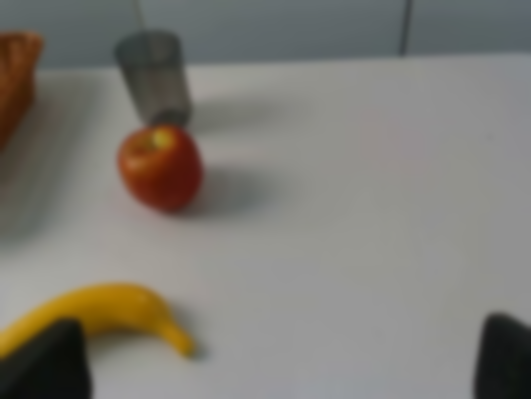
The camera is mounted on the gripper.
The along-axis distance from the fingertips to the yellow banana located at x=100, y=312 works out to 22.3 centimetres.
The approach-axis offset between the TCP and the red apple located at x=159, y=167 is 32.5 centimetres.
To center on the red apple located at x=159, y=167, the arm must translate left.
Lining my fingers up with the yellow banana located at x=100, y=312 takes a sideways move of 12.8 centimetres to the left.
